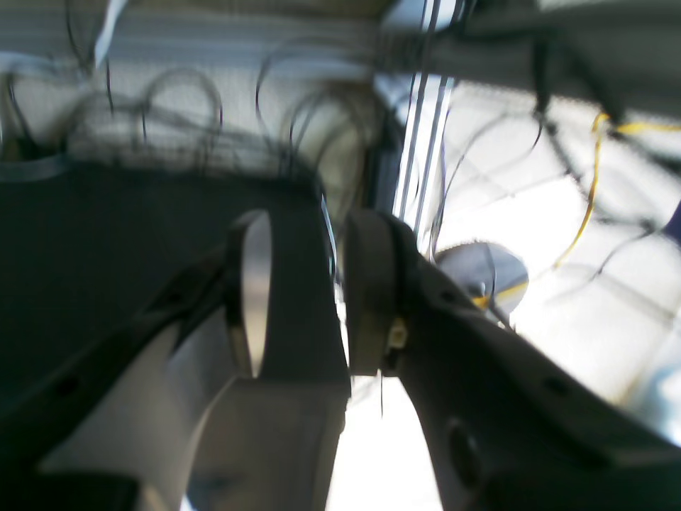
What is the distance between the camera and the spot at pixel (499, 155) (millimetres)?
707 mm
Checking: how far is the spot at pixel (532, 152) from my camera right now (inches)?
27.8 in
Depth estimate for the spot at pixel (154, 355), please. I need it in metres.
0.068 m
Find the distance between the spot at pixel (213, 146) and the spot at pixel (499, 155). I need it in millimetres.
502 mm
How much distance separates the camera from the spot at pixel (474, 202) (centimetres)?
74.1 cm
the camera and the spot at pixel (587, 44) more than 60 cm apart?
no
